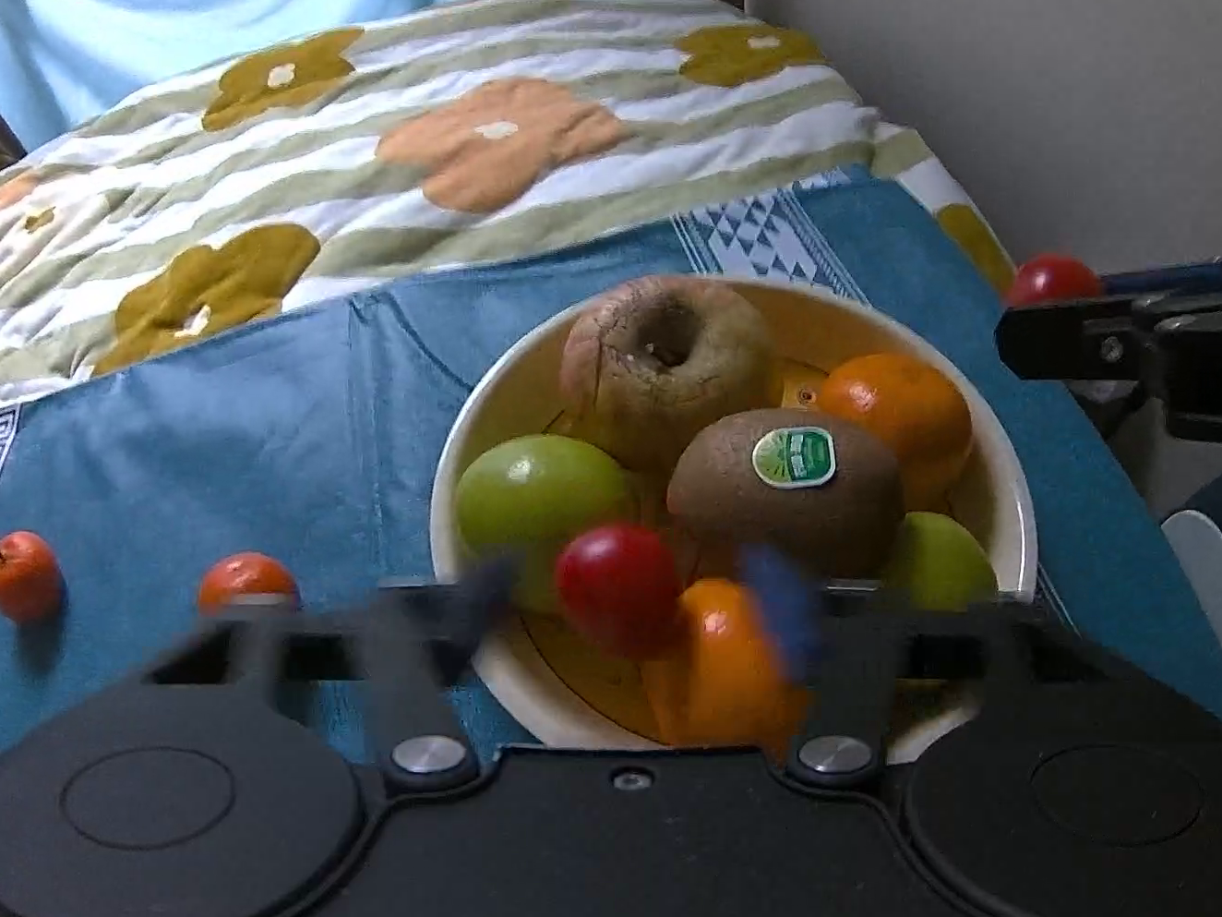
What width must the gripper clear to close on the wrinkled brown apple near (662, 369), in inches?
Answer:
2.7 inches.
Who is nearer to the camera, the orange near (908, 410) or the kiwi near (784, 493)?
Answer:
The kiwi.
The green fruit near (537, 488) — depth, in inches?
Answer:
7.6 inches.
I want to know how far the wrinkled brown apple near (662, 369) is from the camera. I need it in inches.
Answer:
8.3 inches.
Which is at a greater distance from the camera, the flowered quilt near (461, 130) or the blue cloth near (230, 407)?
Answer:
The flowered quilt.
